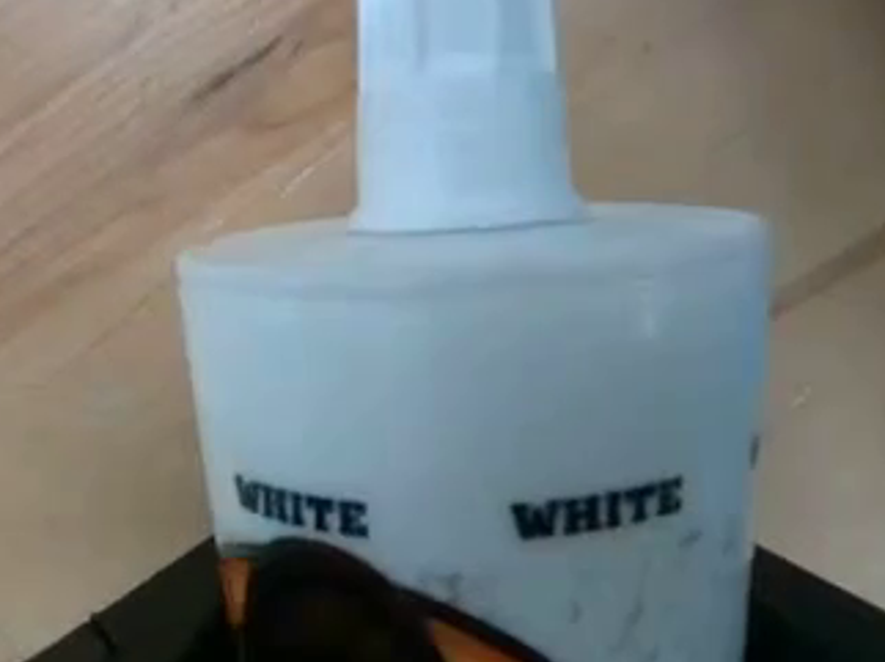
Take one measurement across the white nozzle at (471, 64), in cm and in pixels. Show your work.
Physical span: about 1.5 cm
Endpoints: (361, 64), (556, 64)
Span in the image = 556 - 361 = 195 px
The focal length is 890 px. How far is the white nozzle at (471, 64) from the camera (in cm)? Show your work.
Distance from the camera = focal length * physical span / span in the image = 890 * 1.5 / 195 = 6.8 cm
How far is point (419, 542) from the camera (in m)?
0.063
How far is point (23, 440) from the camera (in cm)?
10.1
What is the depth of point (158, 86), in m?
0.092
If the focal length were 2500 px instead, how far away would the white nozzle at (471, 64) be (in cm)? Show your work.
Distance from the camera = focal length * physical span / span in the image = 2500 * 1.5 / 195 = 19.2 cm
